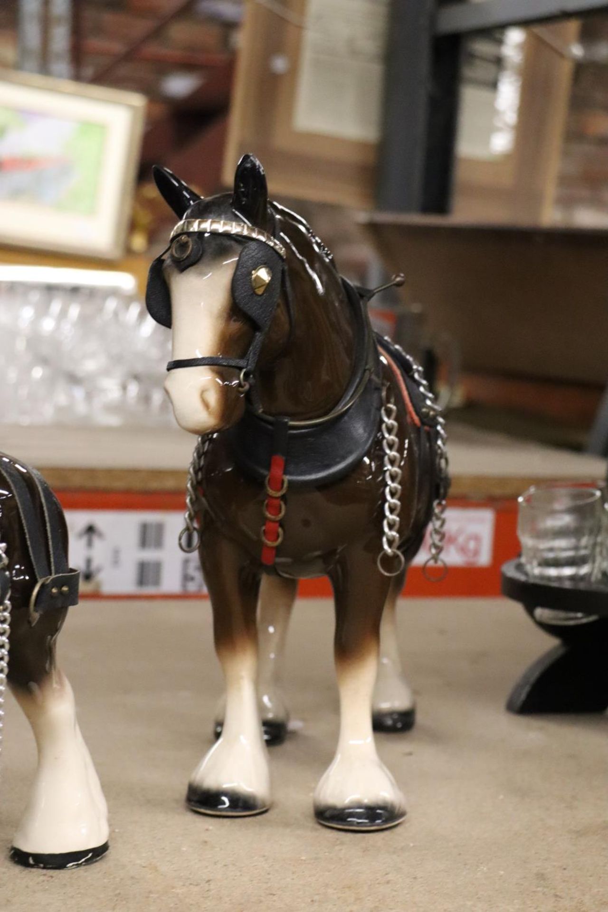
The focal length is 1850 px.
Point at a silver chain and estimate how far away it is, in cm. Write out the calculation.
Location: (440, 479)
Endpoints: (400, 346), (429, 579)
Size in the image = sqrt((429 - 400)**2 + (579 - 346)**2) = 235 px
Real size ~ 10.9 cm
Depth = focal length * real size / size in the image = 1850 * 10.9 / 235 = 85.8 cm
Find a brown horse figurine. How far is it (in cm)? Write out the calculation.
Location: (292, 470)
Endpoints: (247, 155), (334, 825)
Size in the image = sqrt((334 - 247)**2 + (825 - 155)**2) = 676 px
Real size ~ 28.4 cm
Depth = focal length * real size / size in the image = 1850 * 28.4 / 676 = 77.7 cm
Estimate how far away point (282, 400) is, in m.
0.767
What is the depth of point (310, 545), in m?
0.778
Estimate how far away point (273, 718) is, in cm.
89.1
